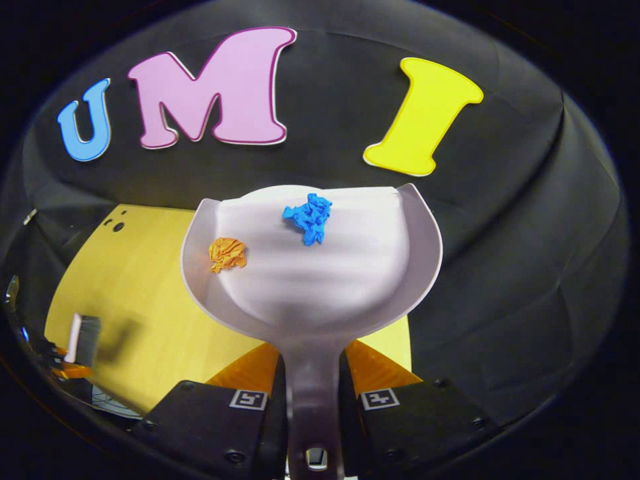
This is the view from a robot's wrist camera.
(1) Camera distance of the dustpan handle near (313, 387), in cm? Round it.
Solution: 8 cm.
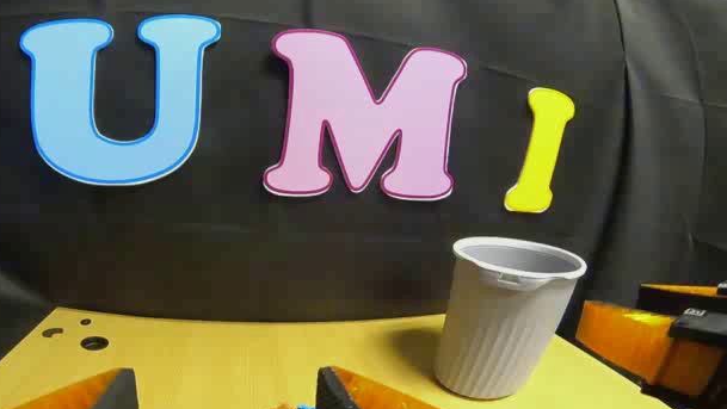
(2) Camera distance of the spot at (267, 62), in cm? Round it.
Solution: 56 cm.
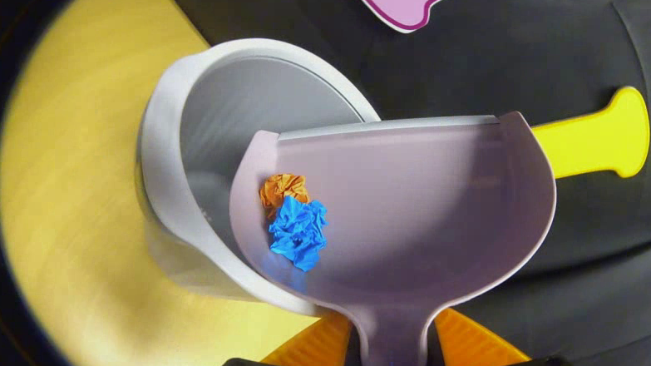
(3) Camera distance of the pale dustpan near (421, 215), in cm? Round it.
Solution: 16 cm.
